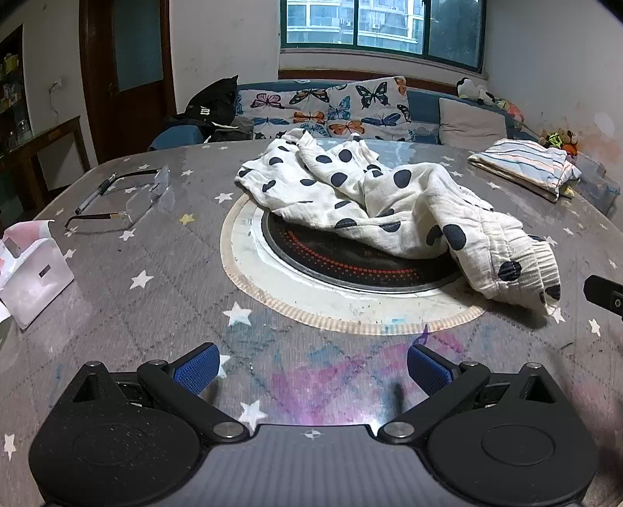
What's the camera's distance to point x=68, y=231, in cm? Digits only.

30.1

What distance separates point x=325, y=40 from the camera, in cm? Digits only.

218.0

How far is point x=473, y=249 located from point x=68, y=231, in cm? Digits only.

47.2

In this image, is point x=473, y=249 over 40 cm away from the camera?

no

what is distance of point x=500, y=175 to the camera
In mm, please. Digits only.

462

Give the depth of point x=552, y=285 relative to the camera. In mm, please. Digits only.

170

